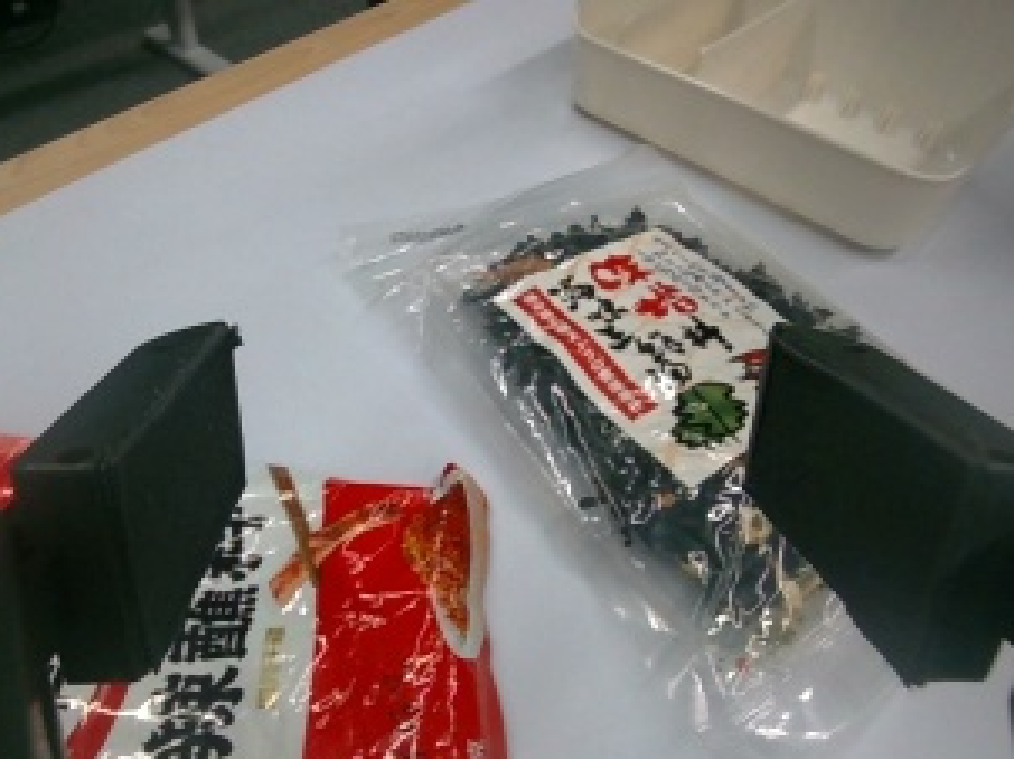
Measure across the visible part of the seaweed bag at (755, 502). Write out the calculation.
Physical size ≈ 26.4 cm
Opposite edges: (521, 192), (891, 682)
Apparent size = √((891 - 521)² + (682 - 192)²) = 614 px
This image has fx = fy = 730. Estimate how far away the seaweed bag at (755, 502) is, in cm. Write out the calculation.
Distance = focal length · physical size / apparent size = 730 · 26.4 / 614 = 31.4 cm
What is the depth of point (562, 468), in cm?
26.9
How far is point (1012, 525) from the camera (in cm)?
7.1
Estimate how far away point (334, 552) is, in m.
0.243
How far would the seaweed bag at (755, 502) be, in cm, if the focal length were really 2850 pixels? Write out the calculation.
Distance = focal length · physical size / apparent size = 2850 · 26.4 / 614 = 122.5 cm
